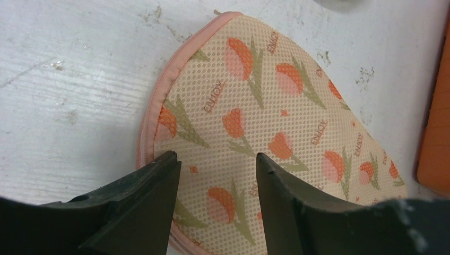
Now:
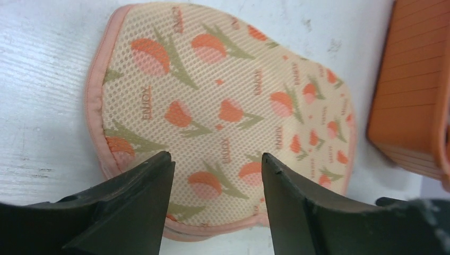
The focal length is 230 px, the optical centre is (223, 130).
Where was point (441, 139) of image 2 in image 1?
out of view
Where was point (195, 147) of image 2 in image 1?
moved
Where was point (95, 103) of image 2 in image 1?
moved
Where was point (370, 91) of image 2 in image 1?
[420, 120]
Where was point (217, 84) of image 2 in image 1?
moved
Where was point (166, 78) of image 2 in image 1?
moved
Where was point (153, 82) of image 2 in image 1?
moved
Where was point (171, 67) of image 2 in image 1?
moved
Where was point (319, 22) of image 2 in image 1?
[342, 51]
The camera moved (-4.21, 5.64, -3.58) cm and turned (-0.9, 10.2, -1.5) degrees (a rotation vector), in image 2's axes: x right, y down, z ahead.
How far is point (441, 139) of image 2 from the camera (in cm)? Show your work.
Same point in image 1: out of view, so can't triangulate
Depth by eye ~ 29.4 cm
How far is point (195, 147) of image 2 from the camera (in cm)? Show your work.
Same point in image 1: it moved, so can't triangulate
Depth by eye ~ 17.8 cm
